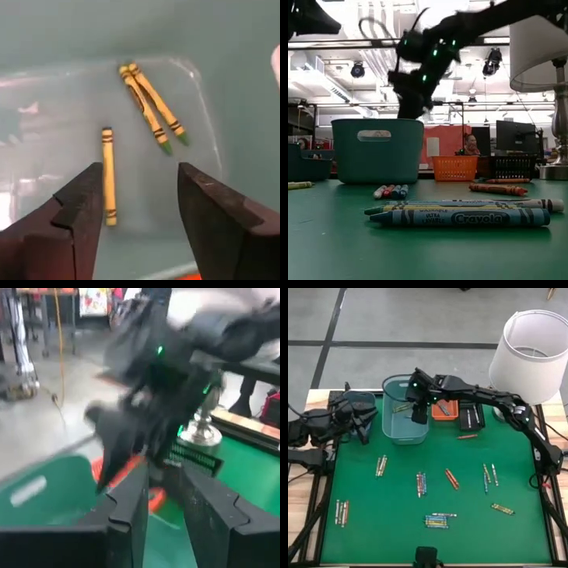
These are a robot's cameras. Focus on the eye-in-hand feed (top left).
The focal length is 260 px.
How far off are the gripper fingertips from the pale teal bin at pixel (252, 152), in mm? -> Right now, the pale teal bin at pixel (252, 152) is 142 millimetres from the gripper tips.
